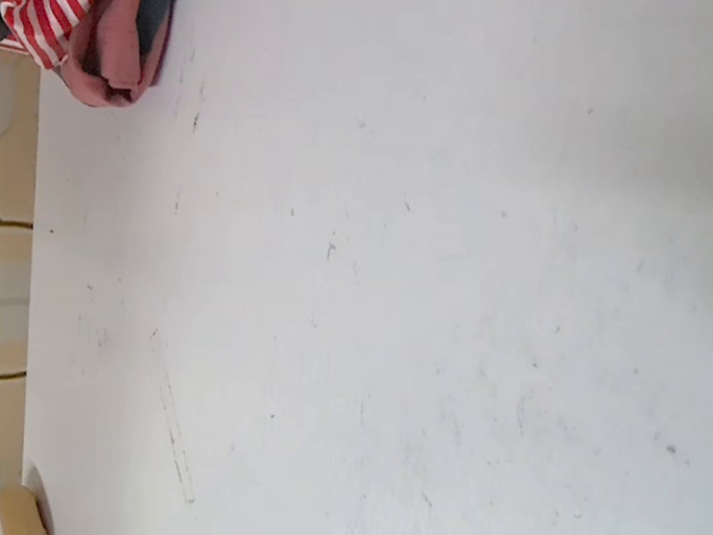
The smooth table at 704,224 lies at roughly 14.5 centimeters from the camera.
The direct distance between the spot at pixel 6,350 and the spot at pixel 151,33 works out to 44.3 centimeters.
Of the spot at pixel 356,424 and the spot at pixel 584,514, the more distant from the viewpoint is the spot at pixel 356,424.
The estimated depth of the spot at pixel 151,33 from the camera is 36.3 centimeters.
